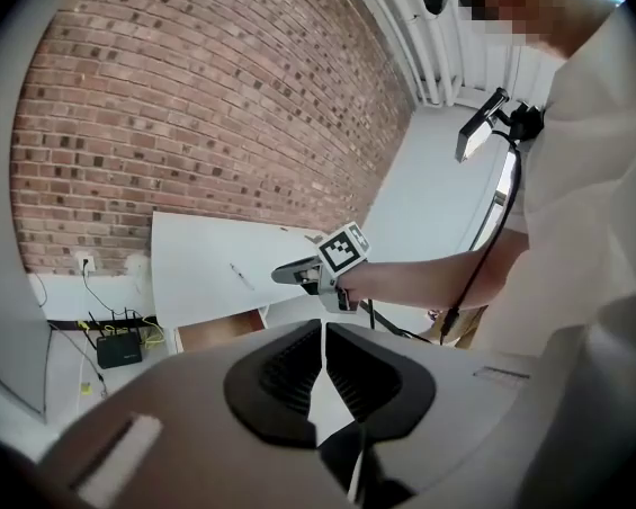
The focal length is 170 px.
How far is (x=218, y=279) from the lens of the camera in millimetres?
481

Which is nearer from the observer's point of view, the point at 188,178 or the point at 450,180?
the point at 188,178

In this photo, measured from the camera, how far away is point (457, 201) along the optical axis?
55.96 inches

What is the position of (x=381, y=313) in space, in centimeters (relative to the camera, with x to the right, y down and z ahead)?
(80.0, 76.7, 205.2)

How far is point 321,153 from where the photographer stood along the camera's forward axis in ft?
3.560

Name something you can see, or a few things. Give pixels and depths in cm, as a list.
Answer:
- desk [204,264]: 50.3 cm

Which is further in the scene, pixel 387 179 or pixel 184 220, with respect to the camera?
pixel 387 179

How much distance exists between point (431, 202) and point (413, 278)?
6.039ft

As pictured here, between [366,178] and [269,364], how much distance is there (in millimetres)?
1846

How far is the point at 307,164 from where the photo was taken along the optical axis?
1067mm

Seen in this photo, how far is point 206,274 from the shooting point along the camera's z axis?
0.473 m

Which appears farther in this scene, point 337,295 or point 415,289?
point 337,295

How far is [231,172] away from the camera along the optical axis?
766mm

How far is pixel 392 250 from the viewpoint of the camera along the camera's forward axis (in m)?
1.923

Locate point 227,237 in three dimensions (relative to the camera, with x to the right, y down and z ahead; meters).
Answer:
(-0.413, -0.076, 0.724)

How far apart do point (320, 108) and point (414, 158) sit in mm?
1402

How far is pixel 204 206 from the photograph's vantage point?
0.764 m

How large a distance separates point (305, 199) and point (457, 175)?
1658mm
